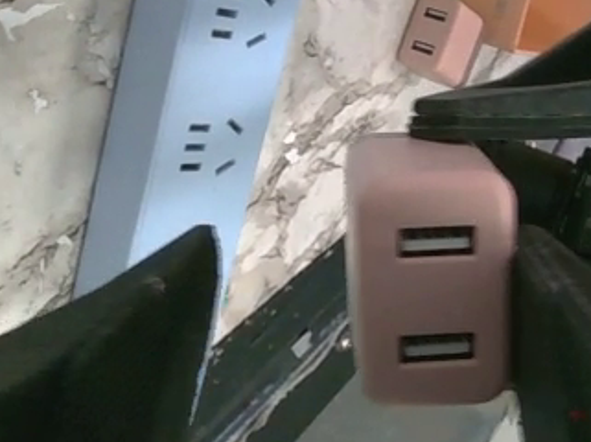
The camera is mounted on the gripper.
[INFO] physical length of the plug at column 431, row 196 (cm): 4.3
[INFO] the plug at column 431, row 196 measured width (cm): 2.6
